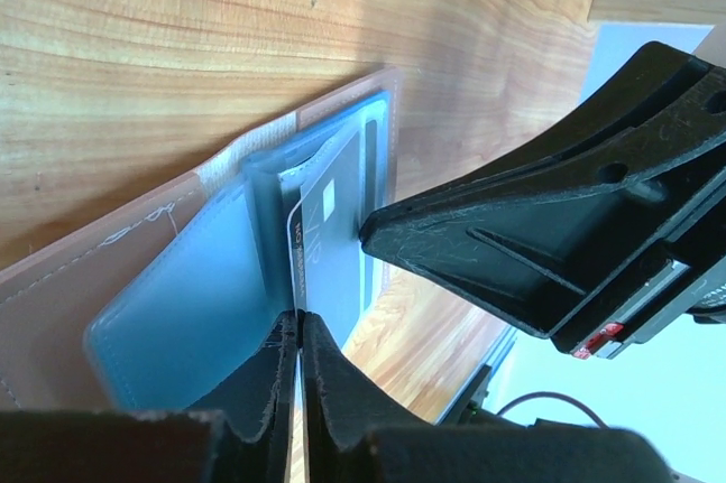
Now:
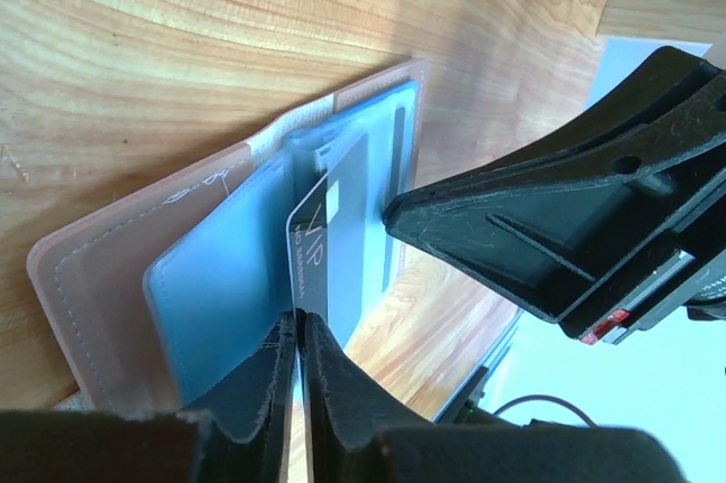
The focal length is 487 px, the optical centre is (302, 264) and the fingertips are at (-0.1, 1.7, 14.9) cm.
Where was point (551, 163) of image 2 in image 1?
[533, 172]
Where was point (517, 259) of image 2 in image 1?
[503, 273]
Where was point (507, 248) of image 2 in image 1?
[492, 262]
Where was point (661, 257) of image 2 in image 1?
[653, 267]
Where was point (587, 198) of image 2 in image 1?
[573, 209]
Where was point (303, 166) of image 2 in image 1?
[266, 190]
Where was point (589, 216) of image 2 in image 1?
[577, 226]
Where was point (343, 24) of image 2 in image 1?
[295, 35]
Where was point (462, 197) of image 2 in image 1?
[440, 212]
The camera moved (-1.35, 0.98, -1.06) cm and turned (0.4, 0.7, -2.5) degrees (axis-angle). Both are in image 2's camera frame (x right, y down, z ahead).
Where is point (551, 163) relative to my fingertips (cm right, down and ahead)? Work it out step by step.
Same point in image 1: (533, 172)
Lens distortion: small
With the camera's turn undone = (533, 172) rotated by (-0.4, -0.7, 2.5) degrees = (529, 186)
Disparity in y = 186 - 163 = 23 px
Pixels from centre = 186 - 264 = -78 px
Depth = (focal length * move down - pixels from centre * move ahead) / disparity = (487 * 0.98 - (-78) * (-1.06)) / 23 = (477.26 - 82.68) / 23 = 394.58 / 23 = 17.2 cm
Right of the camera = (x - centre x) * depth / focal length = (551 - 302) * 17.2 / 487 = 8.8 cm
Down from the camera = (y - centre y) * depth / focal length = (163 - 264) * 17.2 / 487 = -3.6 cm
From the fingertips = (right, down, depth) - fingertips = (8.8, -3.6, 17.2) - (-0.1, 1.7, 14.9) = (8.9, -5.3, 2.3) cm
Between the fingers? no
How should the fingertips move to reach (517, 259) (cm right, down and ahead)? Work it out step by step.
Same point in image 1: (503, 273)
Lens distortion: small
With the camera's turn undone = (503, 273) rotated by (-0.4, -0.7, 2.5) degrees = (495, 285)
Disparity in y = 285 - 259 = 26 px
Pixels from centre = 285 - 264 = 21 px
Depth = (focal length * move down - pixels from centre * move ahead) / disparity = (487 * 0.98 - 21 * (-1.06)) / 26 = (477.26 - (-22.26)) / 26 = 499.52 / 26 = 19.2 cm
Right of the camera = (x - centre x) * depth / focal length = (517 - 302) * 19.2 / 487 = 8.5 cm
Down from the camera = (y - centre y) * depth / focal length = (259 - 264) * 19.2 / 487 = -0.2 cm
From the fingertips = (right, down, depth) - fingertips = (8.5, -0.2, 19.2) - (-0.1, 1.7, 14.9) = (8.6, -1.9, 4.3) cm
Between the fingers? no
